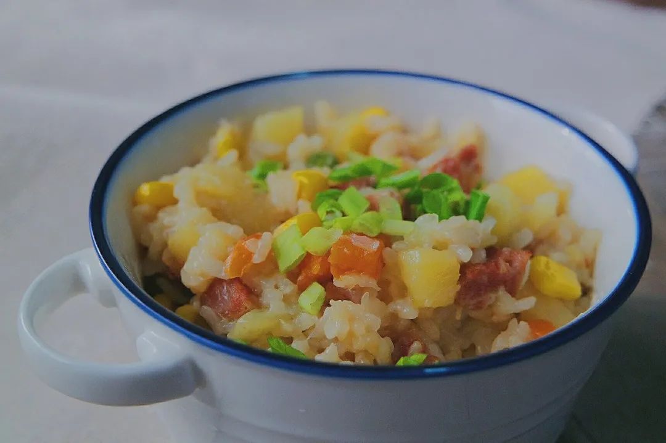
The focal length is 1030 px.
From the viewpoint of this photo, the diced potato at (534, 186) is 0.259 m away.
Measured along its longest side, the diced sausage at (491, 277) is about 0.019 m.
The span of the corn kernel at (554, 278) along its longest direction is 0.013 m.
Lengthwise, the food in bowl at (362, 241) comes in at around 0.104 m.
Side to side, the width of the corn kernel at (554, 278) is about 0.008 m.
